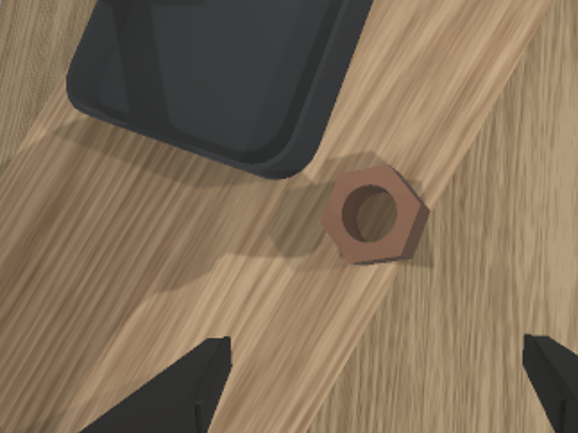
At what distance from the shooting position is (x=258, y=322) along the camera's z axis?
278 mm

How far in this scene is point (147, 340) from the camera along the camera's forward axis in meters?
0.303

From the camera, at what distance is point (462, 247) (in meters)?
0.242

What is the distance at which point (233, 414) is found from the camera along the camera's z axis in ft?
0.910

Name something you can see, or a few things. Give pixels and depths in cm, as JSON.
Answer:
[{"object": "nut", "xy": [349, 208], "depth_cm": 25.3}]

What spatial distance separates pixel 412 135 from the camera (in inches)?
10.09

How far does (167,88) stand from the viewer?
31.6cm
